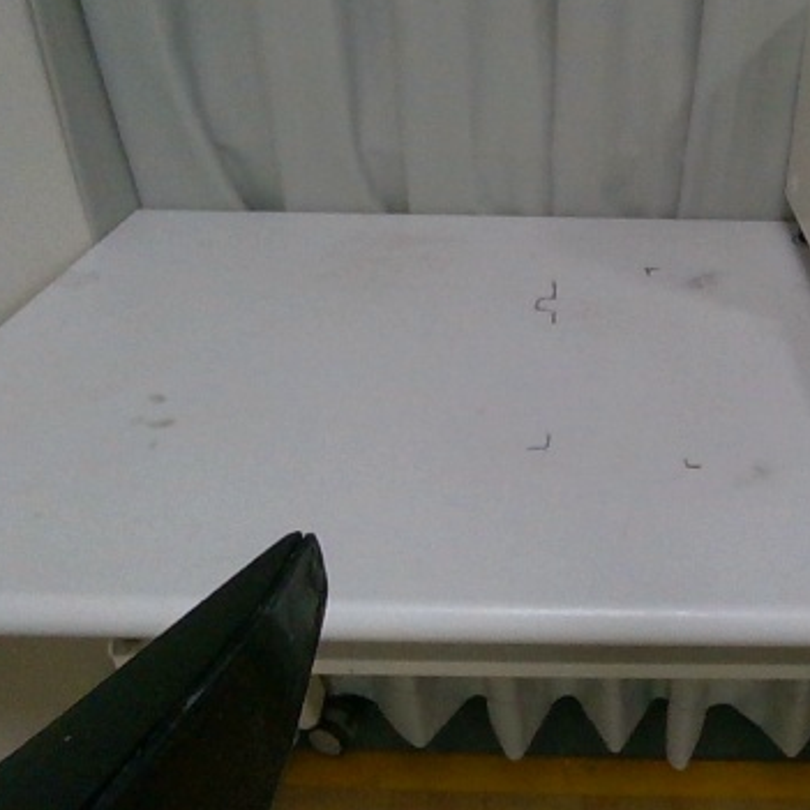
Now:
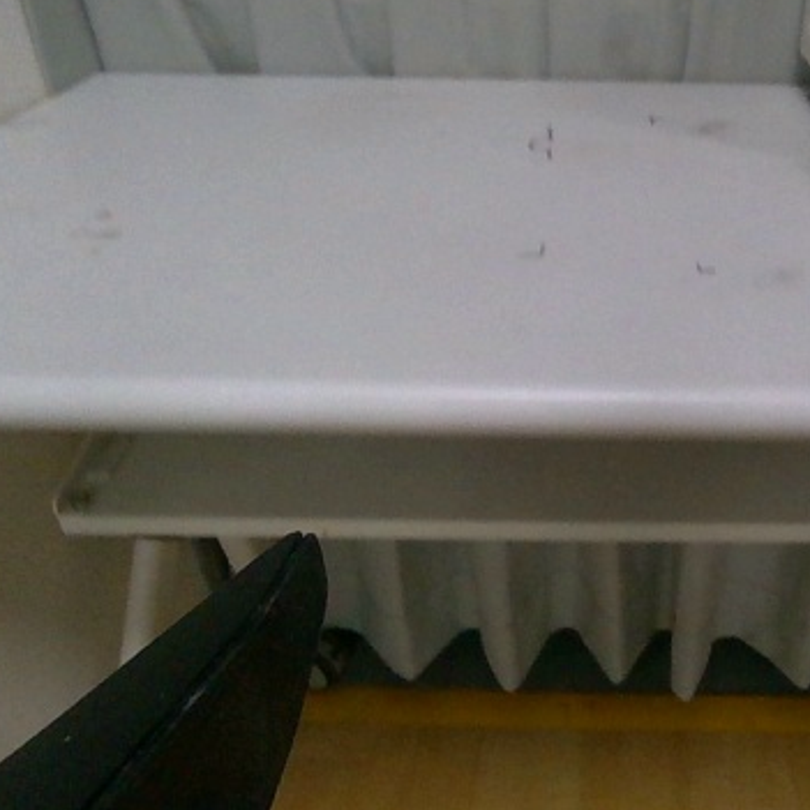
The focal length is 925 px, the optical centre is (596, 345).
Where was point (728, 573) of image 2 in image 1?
hidden
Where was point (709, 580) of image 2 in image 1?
hidden
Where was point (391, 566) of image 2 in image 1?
hidden
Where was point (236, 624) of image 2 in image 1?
on the gripper
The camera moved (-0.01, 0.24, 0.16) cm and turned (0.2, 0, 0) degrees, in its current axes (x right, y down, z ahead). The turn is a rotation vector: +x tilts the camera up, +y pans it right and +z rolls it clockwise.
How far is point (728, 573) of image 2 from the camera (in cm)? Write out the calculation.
In image 1: hidden, so can't triangulate
Depth by eye ≈ 94.3 cm
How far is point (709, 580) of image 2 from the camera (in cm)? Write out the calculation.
In image 1: hidden, so can't triangulate
Depth by eye ≈ 92.2 cm
